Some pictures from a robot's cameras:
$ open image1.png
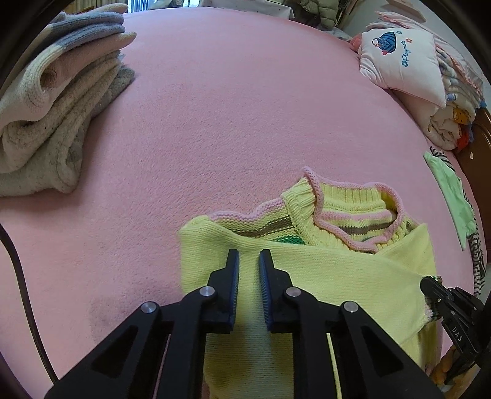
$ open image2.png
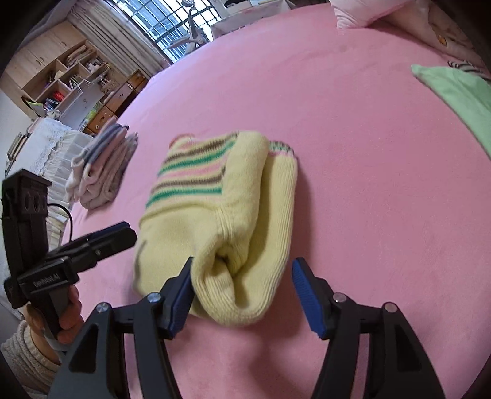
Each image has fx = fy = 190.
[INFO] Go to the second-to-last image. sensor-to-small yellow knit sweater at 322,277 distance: 4.5 in.
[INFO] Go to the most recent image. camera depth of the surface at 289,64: 12.2 in.
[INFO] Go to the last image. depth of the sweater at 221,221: 4.9 in.
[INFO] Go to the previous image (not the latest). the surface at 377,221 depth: 6.0 in.
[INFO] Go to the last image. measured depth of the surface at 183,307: 3.1 in.
